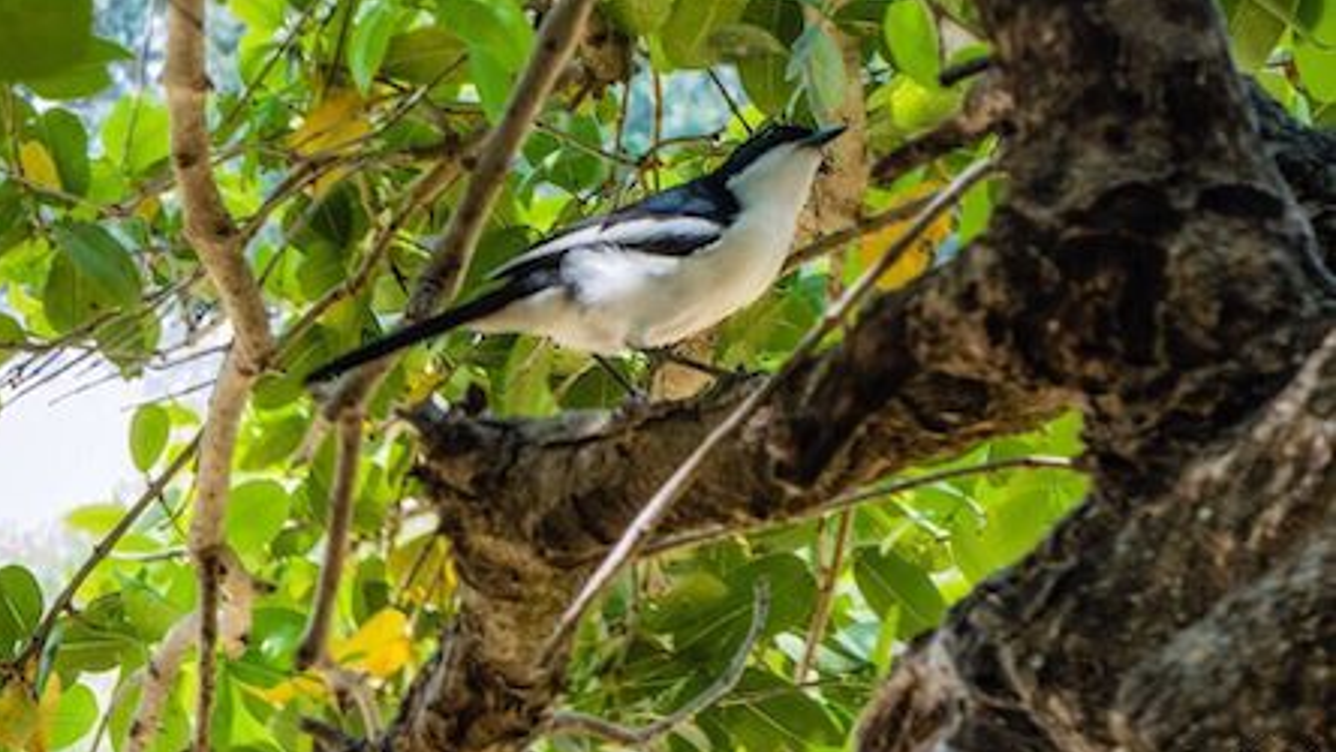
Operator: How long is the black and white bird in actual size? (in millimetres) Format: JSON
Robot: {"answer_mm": 190}
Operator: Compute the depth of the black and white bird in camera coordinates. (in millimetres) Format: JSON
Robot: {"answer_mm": 1049}
